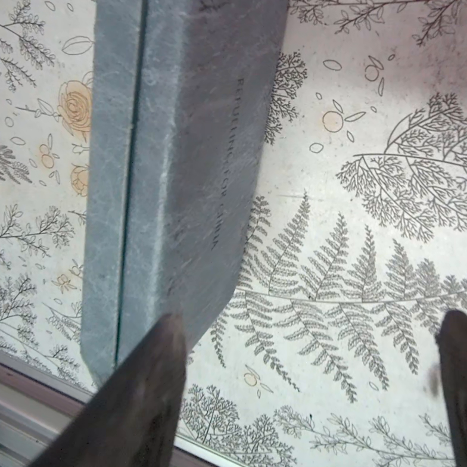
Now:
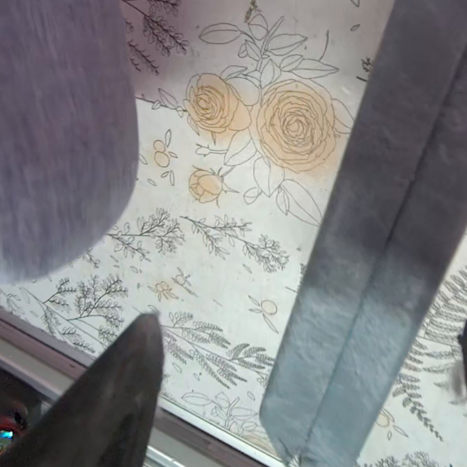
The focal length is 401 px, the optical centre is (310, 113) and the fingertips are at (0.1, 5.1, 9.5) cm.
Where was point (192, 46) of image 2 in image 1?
[58, 59]
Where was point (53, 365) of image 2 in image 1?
out of view
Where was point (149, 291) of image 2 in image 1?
[53, 285]
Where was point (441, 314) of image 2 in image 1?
[278, 270]
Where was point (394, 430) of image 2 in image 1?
[262, 388]
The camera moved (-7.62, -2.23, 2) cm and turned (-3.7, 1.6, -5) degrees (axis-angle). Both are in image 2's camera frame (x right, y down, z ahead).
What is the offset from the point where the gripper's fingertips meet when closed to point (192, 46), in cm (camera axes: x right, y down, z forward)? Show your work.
Same point in image 1: (58, 59)
Lens distortion: small
Without the rotation = (58, 59) rotated by (3.7, -1.6, 5) degrees = (46, 8)
Shift in x = 46 - 192 = -146 px
Pixels from centre = 46 - 310 = -264 px
Depth = (focal length * move right - pixels from centre * move ahead) / shift = (401 * (-7.62) - (-264) * 2) / (-146) = (-3055.62 - (-528)) / (-146) = -2527.62 / (-146) = 17.3 cm
Right of the camera ~ -5.1 cm
Down from the camera ~ -2.7 cm
From the fingertips = (right, down, depth) - fingertips = (-5.1, -2.7, 17.3) - (0.1, 5.1, 9.5) = (-5.2, -7.8, 7.8) cm
Between the fingers? no
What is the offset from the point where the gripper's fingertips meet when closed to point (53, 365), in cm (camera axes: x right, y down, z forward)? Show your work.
Same point in image 1: out of view, so can't triangulate
Depth ~ 24.2 cm
Right of the camera ~ -15.6 cm
Down from the camera ~ 14.2 cm
From the fingertips = (right, down, depth) - fingertips = (-15.6, 14.2, 24.2) - (0.1, 5.1, 9.5) = (-15.7, 9.1, 14.7) cm
Between the fingers? no
